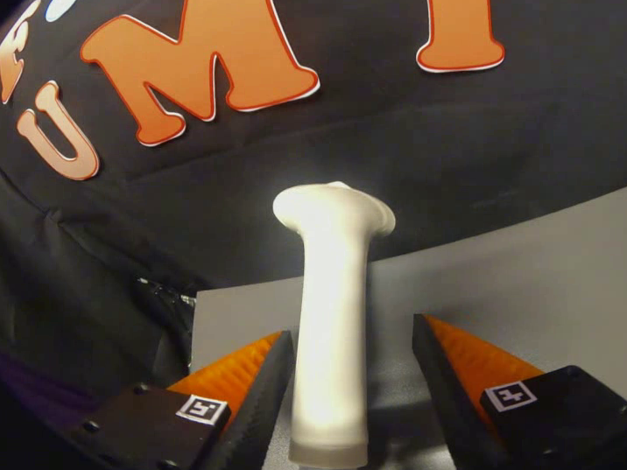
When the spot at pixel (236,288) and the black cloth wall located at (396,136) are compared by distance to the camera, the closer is the spot at pixel (236,288).
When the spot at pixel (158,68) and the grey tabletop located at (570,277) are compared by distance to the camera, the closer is the grey tabletop located at (570,277).
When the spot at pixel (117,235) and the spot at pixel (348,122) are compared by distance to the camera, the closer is the spot at pixel (348,122).
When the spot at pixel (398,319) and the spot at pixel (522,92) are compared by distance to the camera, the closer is the spot at pixel (398,319).
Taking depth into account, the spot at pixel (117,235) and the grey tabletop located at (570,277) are 1063mm apart.
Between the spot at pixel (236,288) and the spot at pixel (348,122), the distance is 366mm.
